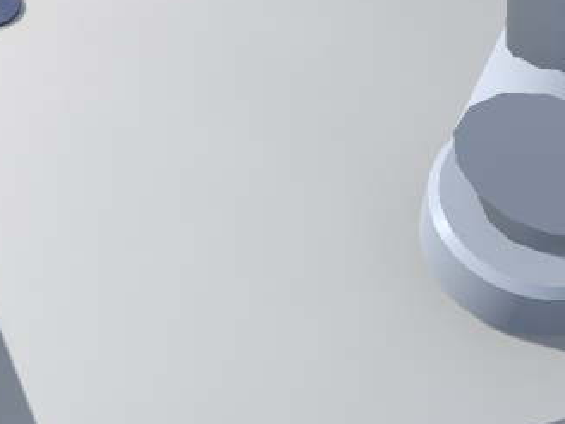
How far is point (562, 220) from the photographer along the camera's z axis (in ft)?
1.860

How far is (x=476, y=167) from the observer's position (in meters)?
0.565

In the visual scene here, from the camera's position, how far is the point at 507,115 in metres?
0.537

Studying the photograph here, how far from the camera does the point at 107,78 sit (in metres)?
0.693

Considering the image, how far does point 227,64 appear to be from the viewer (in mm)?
703

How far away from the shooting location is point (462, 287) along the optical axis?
616mm

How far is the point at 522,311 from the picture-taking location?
0.607m
